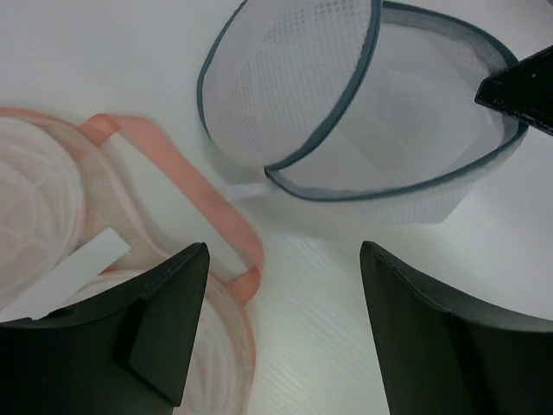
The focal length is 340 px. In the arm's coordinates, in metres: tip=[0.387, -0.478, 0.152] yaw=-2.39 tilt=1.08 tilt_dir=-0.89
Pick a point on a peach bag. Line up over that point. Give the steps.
Peach bag: at (43, 185)
Where the gripper would land: (264, 263)
Error right in the picture ≈ -0.166 m
Error up in the picture ≈ 0.057 m
Picture right, in the arm's axes = (cos(yaw), sin(yaw)) = (cos(-2.39), sin(-2.39)) = (-0.731, -0.683)
Picture up, in the arm's axes = (-sin(yaw), cos(yaw)) = (0.683, -0.731)
Move = error right × picture right + error up × picture up = -0.166 × (-0.731, -0.683) + 0.057 × (0.683, -0.731) = (0.160, 0.072) m
Goal = tip + move = (0.387, -0.478) + (0.160, 0.072) = (0.547, -0.406) m
Distance to move = √(0.160² + 0.072²) = 0.175 m
Already lined up (within 0.02 m)? 0.175 ≥ 0.02, so no
